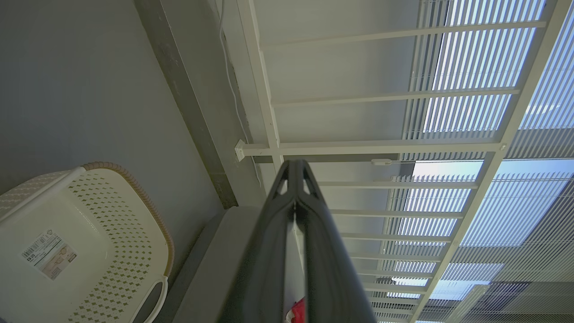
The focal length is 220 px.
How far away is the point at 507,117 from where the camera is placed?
2.229ft

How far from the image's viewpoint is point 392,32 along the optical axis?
0.593m

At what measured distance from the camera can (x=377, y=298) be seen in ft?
5.696

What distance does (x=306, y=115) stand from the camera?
1055mm

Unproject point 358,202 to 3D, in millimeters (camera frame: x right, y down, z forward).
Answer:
(412, 279, 1252)

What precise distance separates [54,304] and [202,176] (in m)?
0.502

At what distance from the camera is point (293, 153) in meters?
0.892

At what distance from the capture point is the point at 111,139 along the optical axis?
47.4cm

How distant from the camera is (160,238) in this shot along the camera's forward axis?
17.43 inches

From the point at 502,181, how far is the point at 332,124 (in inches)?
34.89

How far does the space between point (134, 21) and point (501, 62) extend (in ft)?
3.767

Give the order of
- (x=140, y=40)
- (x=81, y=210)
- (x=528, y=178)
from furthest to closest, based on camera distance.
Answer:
(x=528, y=178) > (x=140, y=40) > (x=81, y=210)

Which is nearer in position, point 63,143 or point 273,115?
point 63,143

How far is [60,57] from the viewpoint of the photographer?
37.4 cm

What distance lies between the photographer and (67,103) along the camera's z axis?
388 millimetres

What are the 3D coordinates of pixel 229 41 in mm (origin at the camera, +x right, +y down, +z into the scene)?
(-234, -467, 900)

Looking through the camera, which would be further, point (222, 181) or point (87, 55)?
point (222, 181)

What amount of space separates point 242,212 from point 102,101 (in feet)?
1.608

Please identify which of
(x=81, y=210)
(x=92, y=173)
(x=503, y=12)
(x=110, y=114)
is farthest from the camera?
(x=503, y=12)

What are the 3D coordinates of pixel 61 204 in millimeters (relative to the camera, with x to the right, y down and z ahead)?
(-402, 91, 371)

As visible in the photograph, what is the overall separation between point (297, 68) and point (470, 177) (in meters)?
0.935

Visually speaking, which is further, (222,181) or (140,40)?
(222,181)

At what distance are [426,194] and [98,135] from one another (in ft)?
4.144
